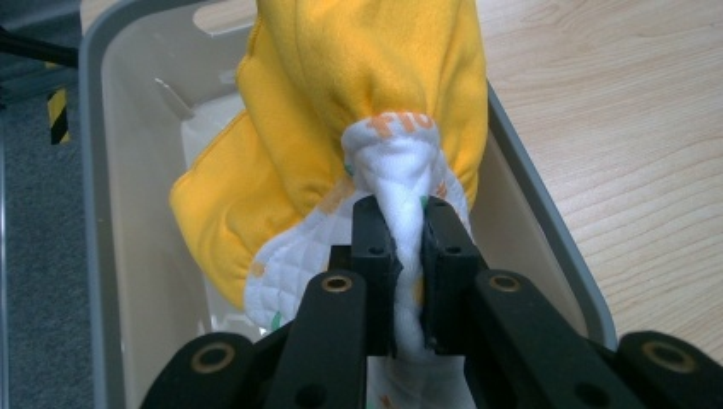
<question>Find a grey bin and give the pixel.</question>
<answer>(546, 222)</answer>
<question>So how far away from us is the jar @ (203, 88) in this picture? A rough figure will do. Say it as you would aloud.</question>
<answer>no jar in this image</answer>
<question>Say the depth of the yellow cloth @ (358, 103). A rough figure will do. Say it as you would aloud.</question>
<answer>nine centimetres</answer>
